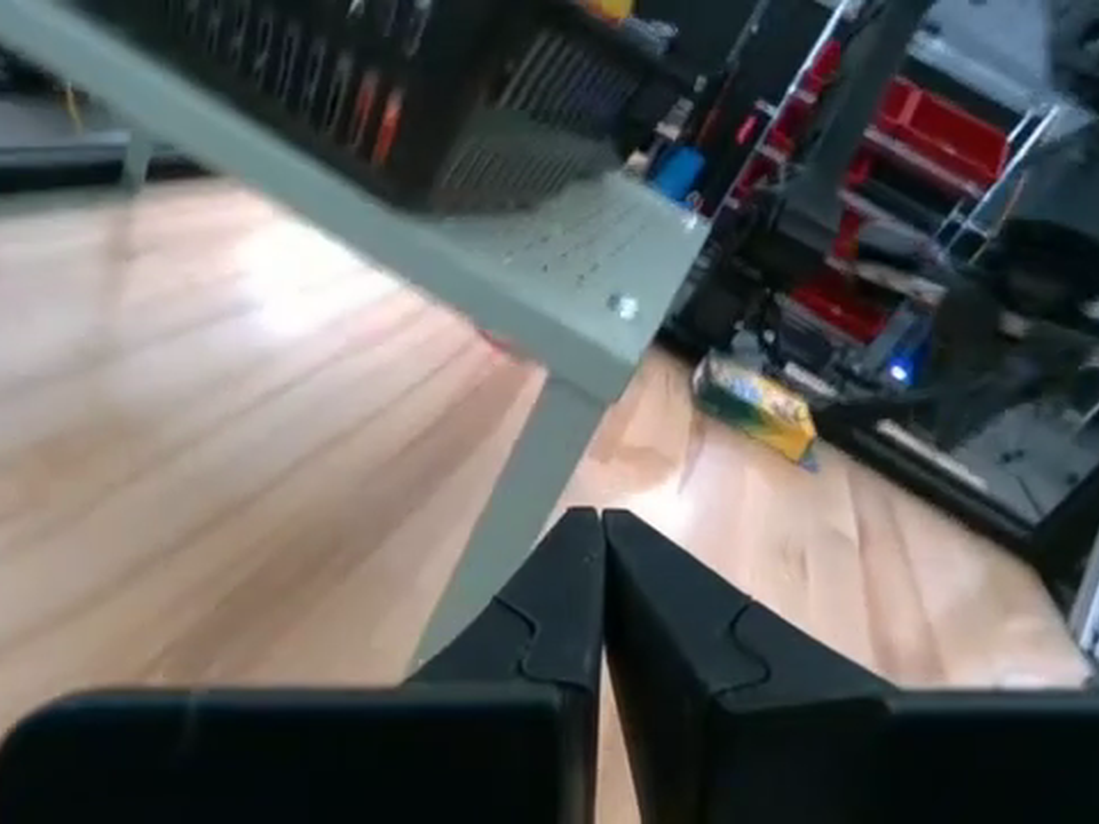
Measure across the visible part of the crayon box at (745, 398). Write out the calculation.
Real size ≈ 11.1 cm
Opposite edges: (696, 369), (816, 440)
Size in pixels = sqrt((816 - 696)^2 + (440 - 369)^2) = 139 px
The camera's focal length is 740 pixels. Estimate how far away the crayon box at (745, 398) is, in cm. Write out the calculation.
Distance from the camera = focal length * real size / size in pixels = 740 * 11.1 / 139 = 59.1 cm
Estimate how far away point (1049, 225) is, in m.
0.352
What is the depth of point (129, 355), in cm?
32.6
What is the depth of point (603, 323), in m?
0.166
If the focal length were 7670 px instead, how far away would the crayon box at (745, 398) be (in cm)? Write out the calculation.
Distance from the camera = focal length * real size / size in pixels = 7670 * 11.1 / 139 = 612.5 cm
